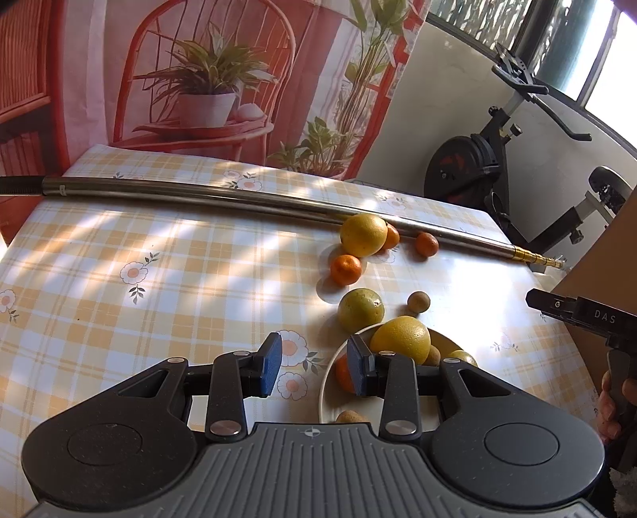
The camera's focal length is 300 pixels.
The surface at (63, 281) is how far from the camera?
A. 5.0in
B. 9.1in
B.
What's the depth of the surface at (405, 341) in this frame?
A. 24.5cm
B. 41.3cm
A.
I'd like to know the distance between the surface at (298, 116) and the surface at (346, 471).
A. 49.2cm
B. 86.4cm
B.
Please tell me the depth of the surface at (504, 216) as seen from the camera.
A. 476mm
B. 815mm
B.
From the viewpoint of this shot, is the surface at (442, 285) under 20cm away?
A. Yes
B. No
B.
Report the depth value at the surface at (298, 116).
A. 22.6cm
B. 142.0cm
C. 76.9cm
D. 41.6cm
C.
